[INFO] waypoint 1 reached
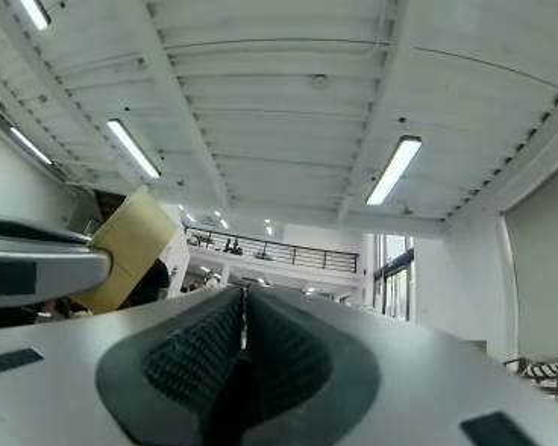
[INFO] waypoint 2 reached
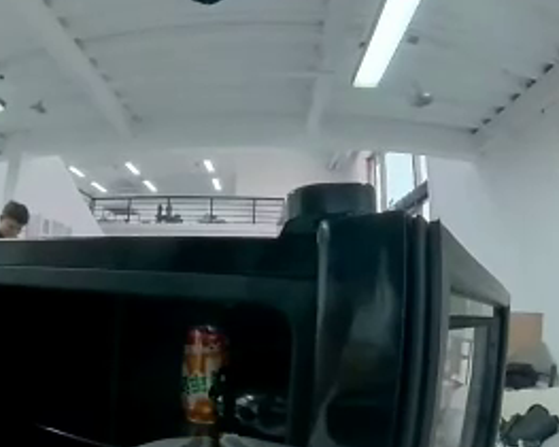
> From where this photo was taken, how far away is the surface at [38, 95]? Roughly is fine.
~3.1 m
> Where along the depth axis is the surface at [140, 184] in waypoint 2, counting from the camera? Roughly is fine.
~4.9 m
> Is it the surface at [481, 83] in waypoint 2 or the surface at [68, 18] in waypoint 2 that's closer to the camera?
The surface at [68, 18] in waypoint 2
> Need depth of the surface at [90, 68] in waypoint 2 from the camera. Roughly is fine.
~2.8 m
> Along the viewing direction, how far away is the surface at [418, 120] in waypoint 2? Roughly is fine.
~4.1 m
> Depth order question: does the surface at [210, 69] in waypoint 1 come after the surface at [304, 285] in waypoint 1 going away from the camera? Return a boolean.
False
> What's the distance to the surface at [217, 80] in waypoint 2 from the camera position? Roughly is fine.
~3.4 m
